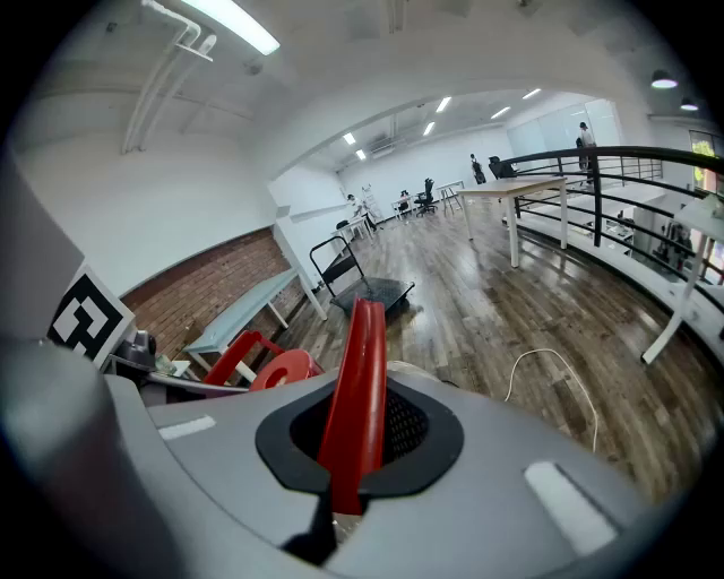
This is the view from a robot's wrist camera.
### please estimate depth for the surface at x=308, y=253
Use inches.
around 119.6 in

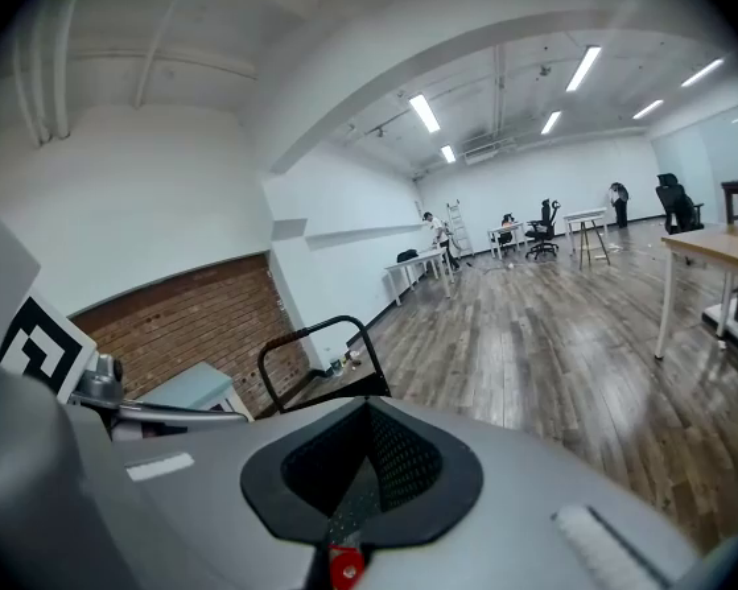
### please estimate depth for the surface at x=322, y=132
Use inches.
around 51.6 in

